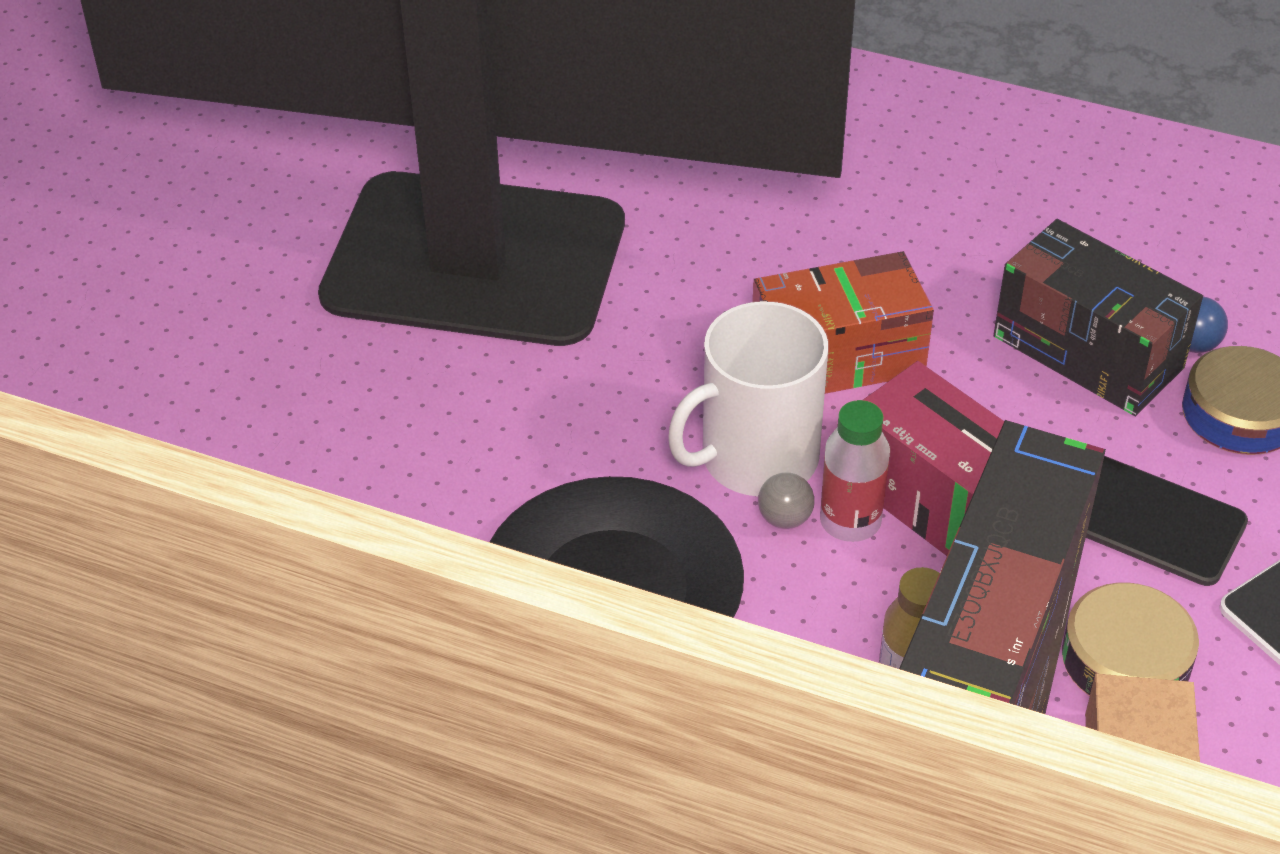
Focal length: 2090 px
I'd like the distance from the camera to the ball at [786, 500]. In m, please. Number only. 1.4
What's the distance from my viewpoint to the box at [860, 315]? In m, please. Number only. 1.5
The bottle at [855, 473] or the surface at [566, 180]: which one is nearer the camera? bottle at [855, 473]
